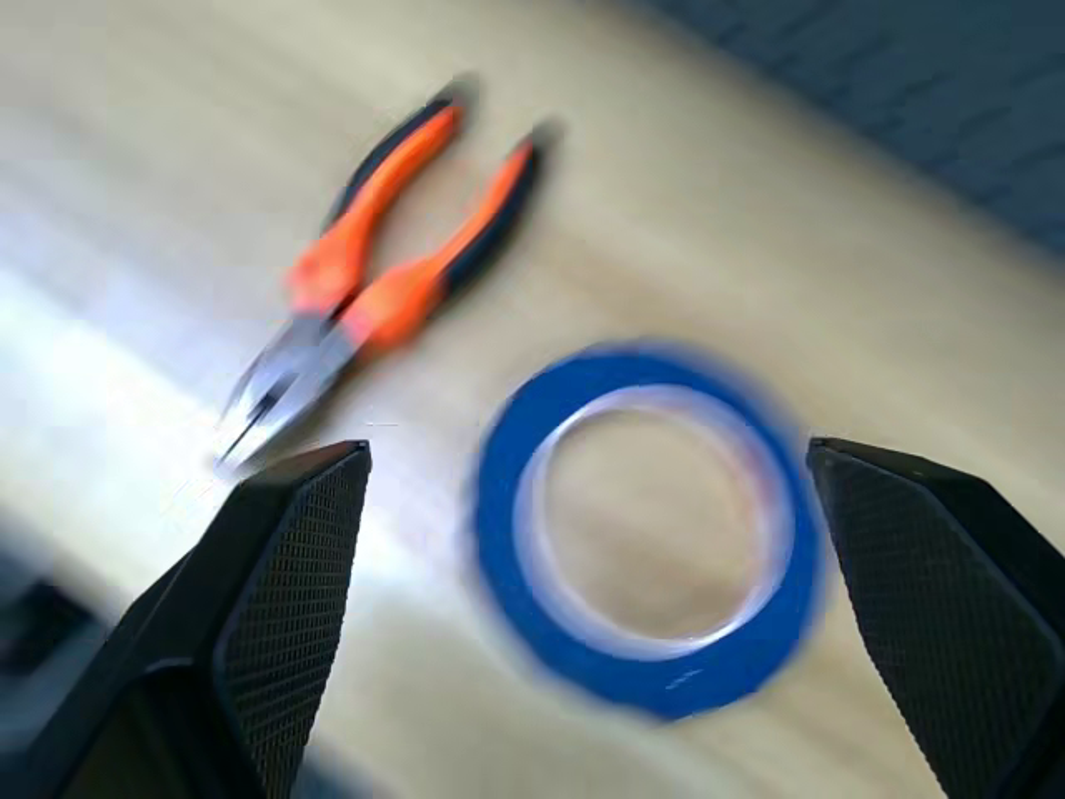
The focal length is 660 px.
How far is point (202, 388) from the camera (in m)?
0.194
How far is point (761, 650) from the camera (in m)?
0.196
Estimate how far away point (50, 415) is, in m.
0.187
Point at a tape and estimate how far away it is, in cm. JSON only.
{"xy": [678, 678], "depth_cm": 19.1}
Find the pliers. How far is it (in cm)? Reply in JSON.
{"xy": [345, 320], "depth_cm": 19.8}
